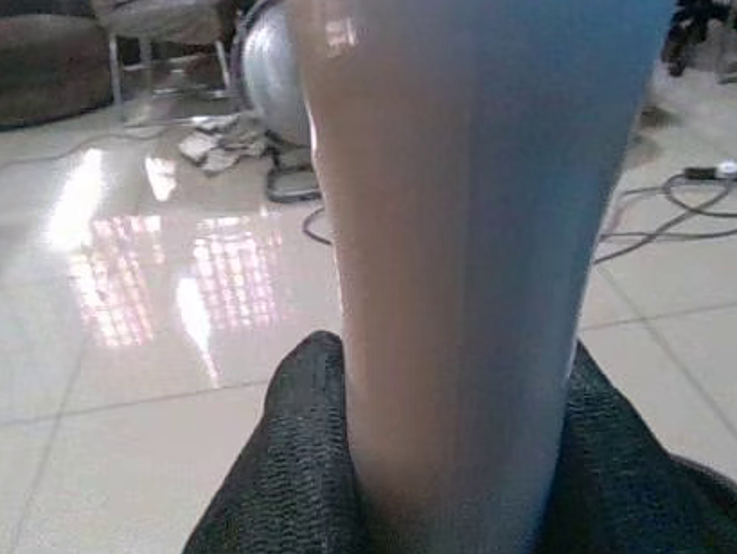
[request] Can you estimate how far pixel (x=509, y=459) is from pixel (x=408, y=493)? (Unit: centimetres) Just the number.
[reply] 0.9
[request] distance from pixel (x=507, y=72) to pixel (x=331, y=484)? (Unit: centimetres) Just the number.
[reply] 4.3
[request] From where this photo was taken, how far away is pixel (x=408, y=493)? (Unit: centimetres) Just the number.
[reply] 6.4
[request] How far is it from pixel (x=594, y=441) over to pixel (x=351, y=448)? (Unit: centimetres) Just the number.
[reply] 2.3
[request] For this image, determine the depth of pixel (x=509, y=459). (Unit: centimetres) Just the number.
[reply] 6.3
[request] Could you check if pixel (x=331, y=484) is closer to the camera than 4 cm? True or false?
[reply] false
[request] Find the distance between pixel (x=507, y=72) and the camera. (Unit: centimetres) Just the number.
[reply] 7.4
